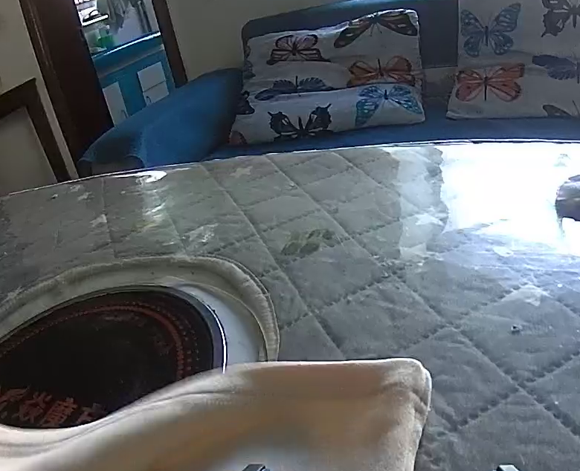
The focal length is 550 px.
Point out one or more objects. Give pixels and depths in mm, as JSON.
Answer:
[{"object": "garment", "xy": [158, 423], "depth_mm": 182}]

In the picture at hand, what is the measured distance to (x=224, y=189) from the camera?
499mm

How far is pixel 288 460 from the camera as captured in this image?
185 mm

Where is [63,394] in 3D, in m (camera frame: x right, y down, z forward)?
(-0.136, 0.087, 0.297)

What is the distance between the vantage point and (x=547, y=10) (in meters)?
1.411

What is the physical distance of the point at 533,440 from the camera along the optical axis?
0.592ft

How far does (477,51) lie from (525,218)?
4.641ft

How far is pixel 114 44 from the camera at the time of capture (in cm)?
374.5

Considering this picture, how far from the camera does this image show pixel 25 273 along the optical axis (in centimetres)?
47.3

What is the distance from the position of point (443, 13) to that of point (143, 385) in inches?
64.88

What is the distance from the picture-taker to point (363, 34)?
1.691 m

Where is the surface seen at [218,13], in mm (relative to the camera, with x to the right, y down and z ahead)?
(-304, -891, 2077)

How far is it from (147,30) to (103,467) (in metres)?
4.321

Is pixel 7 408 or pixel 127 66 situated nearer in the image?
pixel 7 408

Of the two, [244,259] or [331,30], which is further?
[331,30]

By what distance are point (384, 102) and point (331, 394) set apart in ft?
4.923

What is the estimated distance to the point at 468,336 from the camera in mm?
243

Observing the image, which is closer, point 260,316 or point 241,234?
point 260,316
